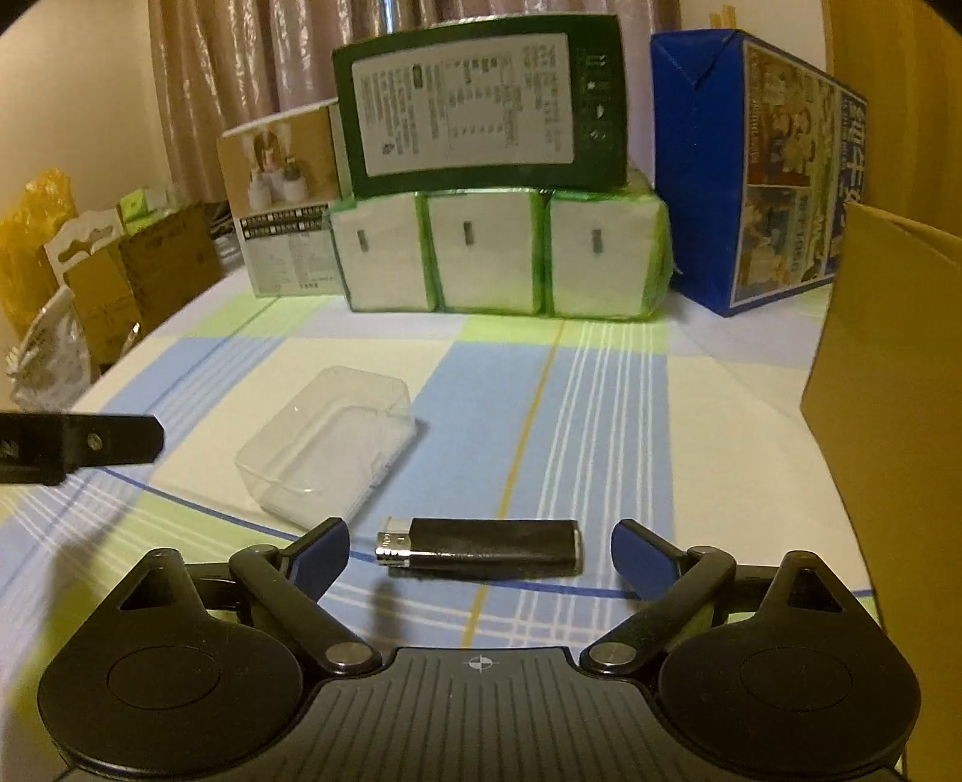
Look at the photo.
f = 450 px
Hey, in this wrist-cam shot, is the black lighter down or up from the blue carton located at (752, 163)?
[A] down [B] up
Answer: A
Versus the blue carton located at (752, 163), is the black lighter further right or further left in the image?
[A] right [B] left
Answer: B
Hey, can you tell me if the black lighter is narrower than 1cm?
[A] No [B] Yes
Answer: A
